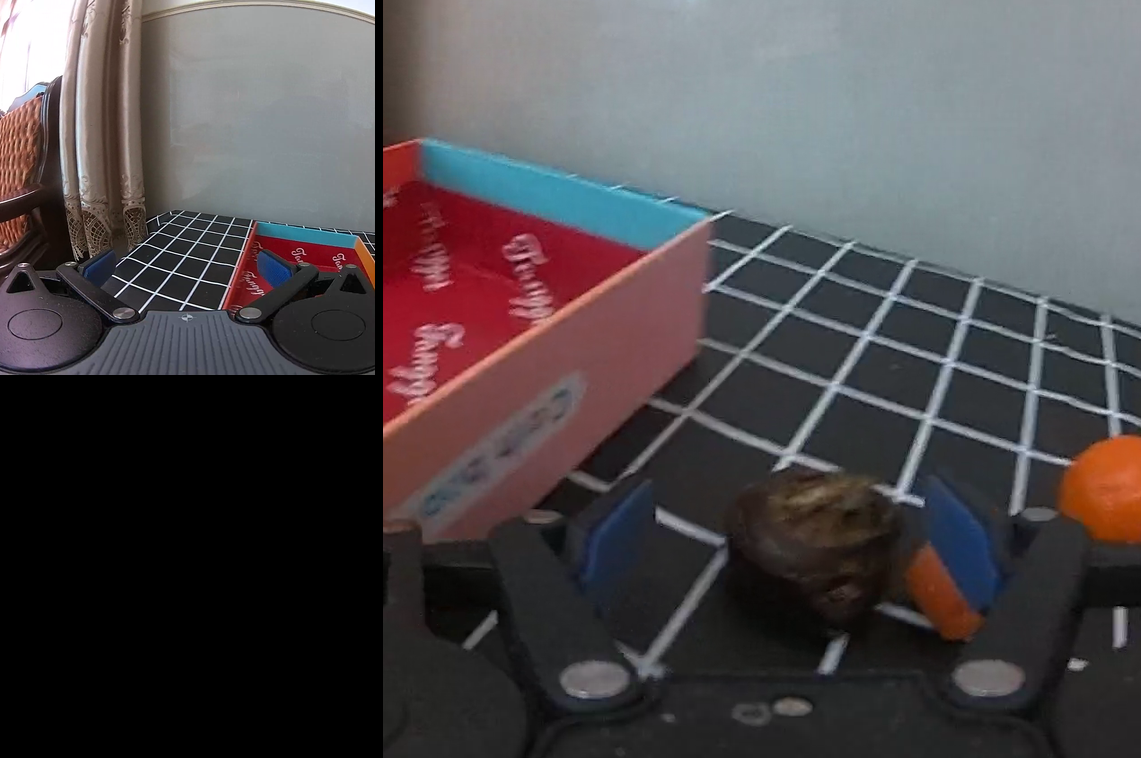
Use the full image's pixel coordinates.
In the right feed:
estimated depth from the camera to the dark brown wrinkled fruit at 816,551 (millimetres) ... 157
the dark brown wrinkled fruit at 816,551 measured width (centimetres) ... 4.5
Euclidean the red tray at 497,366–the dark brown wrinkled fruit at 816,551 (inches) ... 3.5
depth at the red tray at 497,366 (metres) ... 0.144
